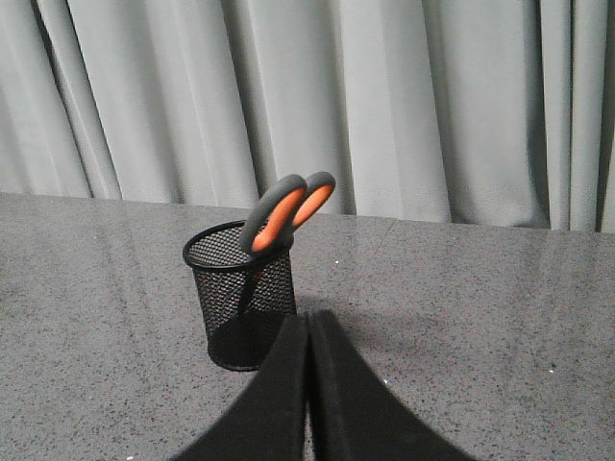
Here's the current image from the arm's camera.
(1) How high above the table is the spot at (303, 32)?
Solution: approximately 243 mm
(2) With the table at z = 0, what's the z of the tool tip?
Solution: approximately 176 mm
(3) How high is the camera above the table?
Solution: approximately 250 mm
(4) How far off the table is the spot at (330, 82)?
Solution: approximately 176 mm
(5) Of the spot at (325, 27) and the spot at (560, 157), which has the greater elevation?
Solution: the spot at (325, 27)
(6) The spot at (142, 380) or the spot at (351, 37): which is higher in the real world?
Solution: the spot at (351, 37)
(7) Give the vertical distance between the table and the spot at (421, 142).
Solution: approximately 100 mm
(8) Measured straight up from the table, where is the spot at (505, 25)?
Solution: approximately 229 mm
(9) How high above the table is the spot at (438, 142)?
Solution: approximately 96 mm
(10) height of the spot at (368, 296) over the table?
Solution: approximately 0 mm
